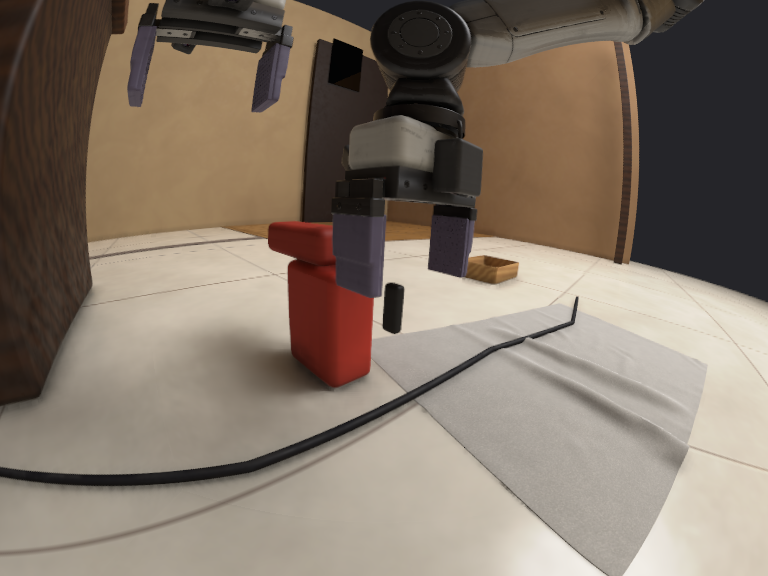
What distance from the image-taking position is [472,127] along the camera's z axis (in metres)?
2.57

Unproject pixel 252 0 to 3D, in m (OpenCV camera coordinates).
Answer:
(-0.090, -0.196, 0.121)

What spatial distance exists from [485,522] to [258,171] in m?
2.76

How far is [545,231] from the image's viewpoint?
2282mm

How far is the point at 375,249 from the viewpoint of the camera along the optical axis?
0.576 feet

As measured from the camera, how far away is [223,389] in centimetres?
28.5

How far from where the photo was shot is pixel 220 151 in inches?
80.63

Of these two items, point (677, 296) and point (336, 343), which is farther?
point (677, 296)

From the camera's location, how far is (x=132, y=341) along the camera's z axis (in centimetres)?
34.2

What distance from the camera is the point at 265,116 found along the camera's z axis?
222.3 cm

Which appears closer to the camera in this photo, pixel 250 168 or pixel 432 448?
pixel 432 448

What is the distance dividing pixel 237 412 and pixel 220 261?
815 millimetres

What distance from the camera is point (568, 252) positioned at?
2028 millimetres

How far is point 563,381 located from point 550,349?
97mm

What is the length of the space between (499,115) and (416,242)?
5.798 feet

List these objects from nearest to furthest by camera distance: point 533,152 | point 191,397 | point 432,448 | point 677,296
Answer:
point 432,448, point 191,397, point 677,296, point 533,152

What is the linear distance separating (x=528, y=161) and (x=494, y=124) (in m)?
0.51

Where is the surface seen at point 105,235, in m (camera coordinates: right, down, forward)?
(-2.099, -0.396, 1.533)

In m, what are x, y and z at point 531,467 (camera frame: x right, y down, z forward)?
(0.126, 0.153, 0.201)

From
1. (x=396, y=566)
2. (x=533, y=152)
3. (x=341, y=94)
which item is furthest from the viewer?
(x=341, y=94)

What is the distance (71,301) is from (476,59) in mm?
725

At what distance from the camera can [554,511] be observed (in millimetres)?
153

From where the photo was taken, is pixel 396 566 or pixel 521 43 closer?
pixel 396 566
